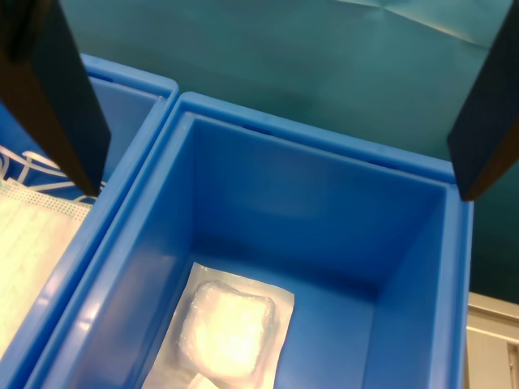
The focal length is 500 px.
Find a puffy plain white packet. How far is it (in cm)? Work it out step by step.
Location: (170, 372)
Opposite edges: (169, 325), (278, 356)
Span in the image = sqrt((278 - 169)**2 + (356 - 325)**2) = 113 px
True span ~ 6.8 cm
Depth = focal length * true span / span in the image = 500 * 6.8 / 113 = 30.1 cm
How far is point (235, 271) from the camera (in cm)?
33.4
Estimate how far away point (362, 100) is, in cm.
41.7
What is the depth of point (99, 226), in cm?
21.1
